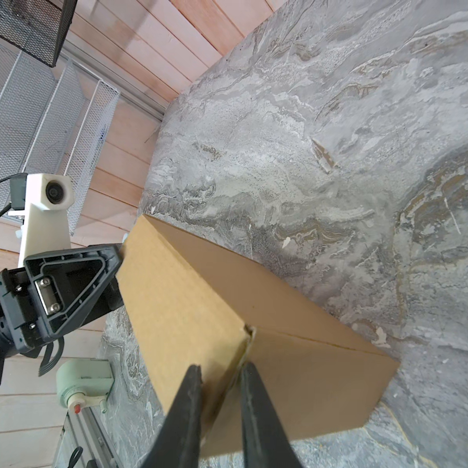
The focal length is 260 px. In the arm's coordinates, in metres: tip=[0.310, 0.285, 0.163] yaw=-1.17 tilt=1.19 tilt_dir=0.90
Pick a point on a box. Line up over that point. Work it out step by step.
Box: pixel (216, 314)
Spot straight below the gripper: (225, 380)
Offset right in the image ≈ -0.004 m
Offset up in the image ≈ 0.022 m
Image right, in the arm's axes = (cos(yaw), sin(yaw)) = (cos(-1.17), sin(-1.17)) = (0.390, -0.921)
Image up, in the arm's axes = (-sin(yaw), cos(yaw)) = (0.921, 0.390)
Move = offset right × image right + offset up × image up = -0.004 × (0.390, -0.921) + 0.022 × (0.921, 0.390) = (0.019, 0.012) m
Goal = tip + move = (0.310, 0.285) + (0.019, 0.012) = (0.329, 0.297) m
Distance to move = √(0.019² + 0.012²) = 0.022 m
Lined up before moving (within 0.02 m)? 0.022 ≥ 0.02, so no
